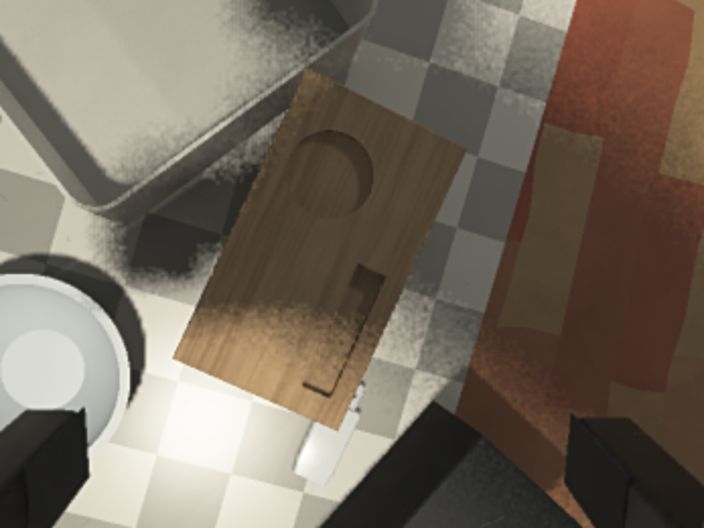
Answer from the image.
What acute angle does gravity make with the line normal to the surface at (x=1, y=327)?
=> 46°.
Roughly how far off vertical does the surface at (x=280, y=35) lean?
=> 90°.
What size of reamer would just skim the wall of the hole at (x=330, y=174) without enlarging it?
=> 3cm.
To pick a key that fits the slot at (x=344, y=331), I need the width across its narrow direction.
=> 1cm.
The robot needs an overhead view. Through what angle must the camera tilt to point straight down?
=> 8°.
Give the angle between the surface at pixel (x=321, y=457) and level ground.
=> 0°.
